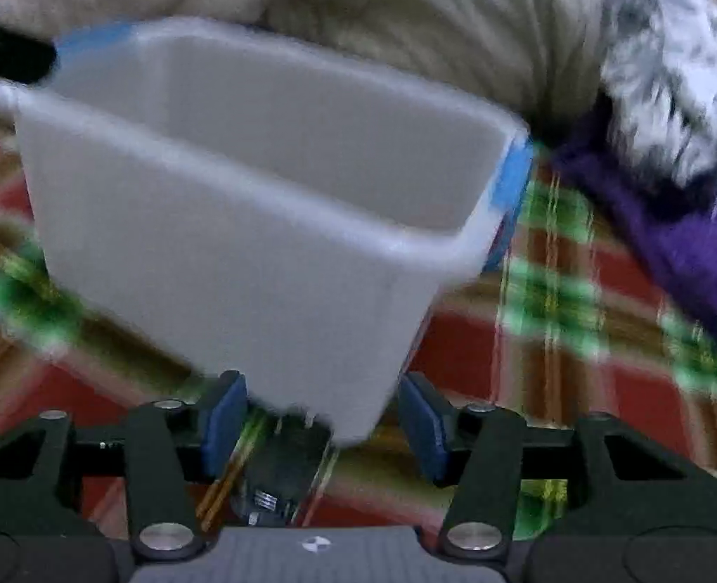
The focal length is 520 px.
**Can you tell how far the spot at pixel [422, 127] is from the camera in cm?**
About 31.3 cm.

**Range to the spot at pixel [474, 381] in cm?**
About 30.8 cm.

**What's the distance from my viewpoint to the spot at pixel [501, 41] in cm?**
About 51.6 cm.

**Let me know the depth of the spot at pixel [41, 221]. Use cm.**
About 26.7 cm.

**The spot at pixel [424, 65] or the spot at pixel [67, 446], which one's closer?**
The spot at pixel [67, 446].

**What's the range from the camera to the spot at pixel [315, 226] in cm?**
About 17.4 cm.

